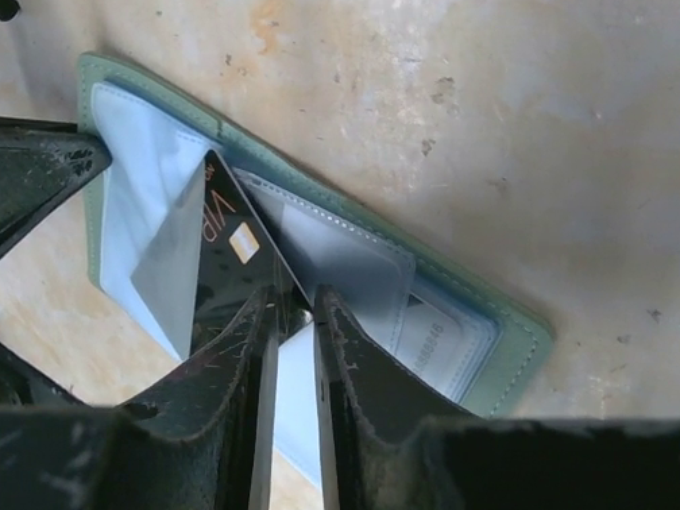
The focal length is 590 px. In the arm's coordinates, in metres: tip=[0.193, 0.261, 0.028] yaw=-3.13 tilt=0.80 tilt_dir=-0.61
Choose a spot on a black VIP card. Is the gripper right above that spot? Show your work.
Black VIP card: at (242, 262)
Where the gripper would land: (307, 289)
Gap right in the picture ≈ -0.022 m
Gap up in the picture ≈ 0.000 m
Picture right, in the arm's axes = (cos(yaw), sin(yaw)) = (cos(-3.13), sin(-3.13)) = (-1.000, -0.012)
Picture up, in the arm's axes = (-sin(yaw), cos(yaw)) = (0.012, -1.000)
Move = gap right × picture right + gap up × picture up = -0.022 × (-1.000, -0.012) + 0.000 × (0.012, -1.000) = (0.022, 0.000) m
Goal = tip + move = (0.193, 0.261) + (0.022, 0.000) = (0.215, 0.261) m
Length of the move = √(0.022² + 0.000²) = 0.022 m
Lined up (within 0.02 m)? 0.022 ≥ 0.02, so no
